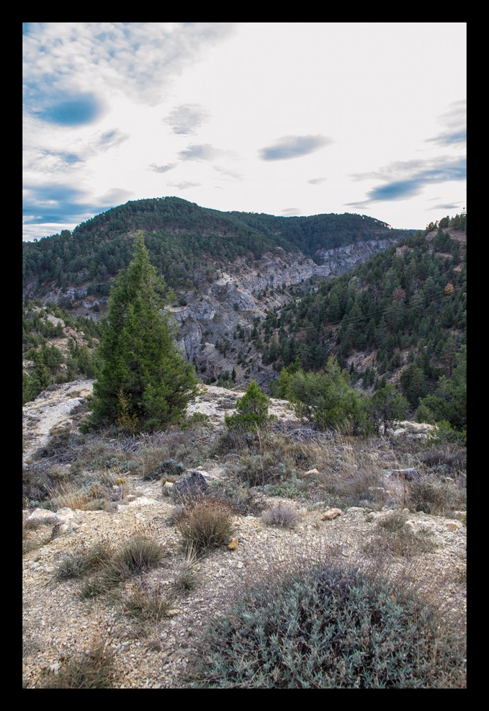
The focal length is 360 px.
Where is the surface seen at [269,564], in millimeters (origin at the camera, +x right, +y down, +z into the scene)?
(197, 1624, 2820)

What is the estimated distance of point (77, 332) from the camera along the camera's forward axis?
33.6 metres

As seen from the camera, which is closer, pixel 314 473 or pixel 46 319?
pixel 314 473

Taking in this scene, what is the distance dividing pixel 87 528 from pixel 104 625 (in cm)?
177

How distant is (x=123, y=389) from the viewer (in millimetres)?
10695

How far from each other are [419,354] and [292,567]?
37.8 m

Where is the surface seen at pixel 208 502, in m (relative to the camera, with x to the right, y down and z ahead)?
(-0.41, 1.68, 4.14)

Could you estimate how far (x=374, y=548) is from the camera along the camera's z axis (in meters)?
3.24

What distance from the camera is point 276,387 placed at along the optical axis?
2181 centimetres

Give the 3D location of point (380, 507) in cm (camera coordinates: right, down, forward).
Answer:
(164, 184, 438)

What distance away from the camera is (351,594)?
7.38ft

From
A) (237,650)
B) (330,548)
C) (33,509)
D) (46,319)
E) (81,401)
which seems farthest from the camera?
(46,319)

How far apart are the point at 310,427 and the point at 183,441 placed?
11.3ft

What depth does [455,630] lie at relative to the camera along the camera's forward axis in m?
2.07

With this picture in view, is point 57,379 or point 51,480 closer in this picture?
point 51,480

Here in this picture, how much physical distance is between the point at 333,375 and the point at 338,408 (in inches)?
266

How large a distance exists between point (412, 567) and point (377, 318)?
48.2 meters

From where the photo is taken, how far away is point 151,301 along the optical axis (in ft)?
37.1

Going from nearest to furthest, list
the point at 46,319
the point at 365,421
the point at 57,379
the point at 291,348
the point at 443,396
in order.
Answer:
the point at 365,421
the point at 443,396
the point at 57,379
the point at 46,319
the point at 291,348

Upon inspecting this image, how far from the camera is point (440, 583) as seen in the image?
8.63 ft

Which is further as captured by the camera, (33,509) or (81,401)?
(81,401)

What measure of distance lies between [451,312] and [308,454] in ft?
126

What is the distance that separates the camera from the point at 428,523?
3992 mm
